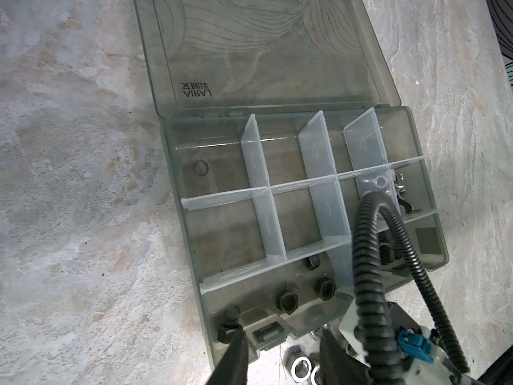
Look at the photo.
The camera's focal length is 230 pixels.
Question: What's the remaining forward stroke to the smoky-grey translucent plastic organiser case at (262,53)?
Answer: 10.7 inches.

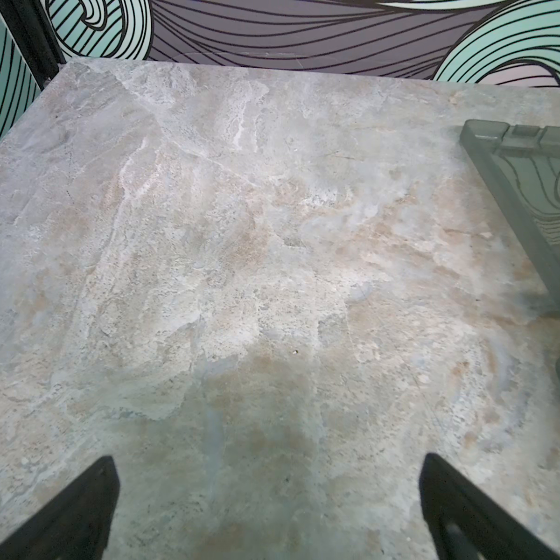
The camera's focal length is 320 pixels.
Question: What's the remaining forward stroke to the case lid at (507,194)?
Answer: 6.8 inches.

